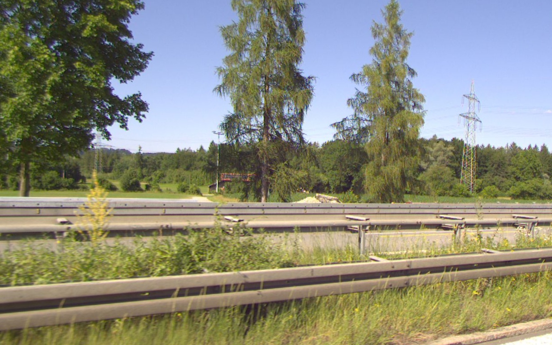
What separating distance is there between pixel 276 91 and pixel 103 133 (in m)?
7.89

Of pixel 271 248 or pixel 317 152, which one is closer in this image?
pixel 271 248

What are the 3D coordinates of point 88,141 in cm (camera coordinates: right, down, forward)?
(-706, -112, 1756)

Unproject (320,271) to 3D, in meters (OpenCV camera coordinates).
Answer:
(0.44, 0.95, 4.38)

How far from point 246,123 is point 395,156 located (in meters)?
8.87

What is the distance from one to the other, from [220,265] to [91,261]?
122 centimetres

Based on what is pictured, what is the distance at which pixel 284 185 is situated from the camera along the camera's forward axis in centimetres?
2219

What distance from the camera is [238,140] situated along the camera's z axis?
2243 centimetres

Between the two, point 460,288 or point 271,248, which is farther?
point 460,288

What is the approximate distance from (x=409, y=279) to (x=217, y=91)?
19.8 meters

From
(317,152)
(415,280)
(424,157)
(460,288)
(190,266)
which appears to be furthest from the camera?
(424,157)

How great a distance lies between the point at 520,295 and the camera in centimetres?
551

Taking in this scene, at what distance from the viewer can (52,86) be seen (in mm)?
16845

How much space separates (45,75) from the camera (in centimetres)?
1513

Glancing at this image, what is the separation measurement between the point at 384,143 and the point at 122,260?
80.1ft

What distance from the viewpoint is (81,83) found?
1701cm

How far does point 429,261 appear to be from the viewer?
500cm

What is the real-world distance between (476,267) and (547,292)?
1.12 meters

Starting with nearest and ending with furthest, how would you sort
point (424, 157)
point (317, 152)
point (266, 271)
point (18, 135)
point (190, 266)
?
point (266, 271)
point (190, 266)
point (18, 135)
point (317, 152)
point (424, 157)

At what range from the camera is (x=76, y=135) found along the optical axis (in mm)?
16875

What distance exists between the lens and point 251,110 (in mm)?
20695

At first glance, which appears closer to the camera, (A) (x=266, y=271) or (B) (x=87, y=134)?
(A) (x=266, y=271)

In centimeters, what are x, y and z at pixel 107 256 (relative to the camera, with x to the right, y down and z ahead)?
(-153, 74, 419)
